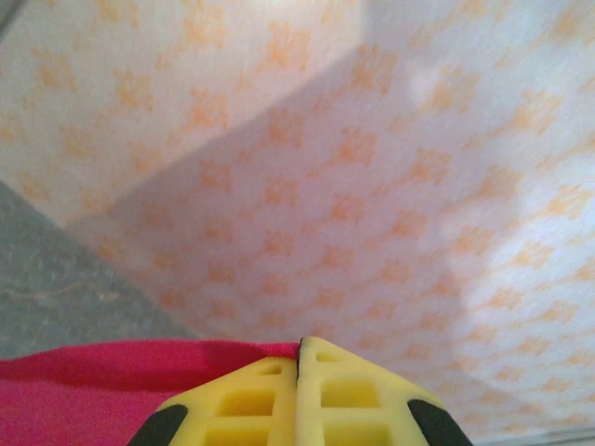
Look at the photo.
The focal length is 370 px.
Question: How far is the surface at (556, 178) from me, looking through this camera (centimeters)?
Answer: Its depth is about 44.9 cm.

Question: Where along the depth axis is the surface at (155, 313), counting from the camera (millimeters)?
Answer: 669 mm.

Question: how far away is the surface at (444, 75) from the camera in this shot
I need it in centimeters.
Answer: 39.2 cm.

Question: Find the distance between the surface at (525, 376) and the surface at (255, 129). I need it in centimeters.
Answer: Just about 69.3 cm.

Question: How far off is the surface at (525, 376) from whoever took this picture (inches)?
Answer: Depth: 27.6 in.

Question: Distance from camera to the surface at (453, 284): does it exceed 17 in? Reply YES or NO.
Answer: YES.

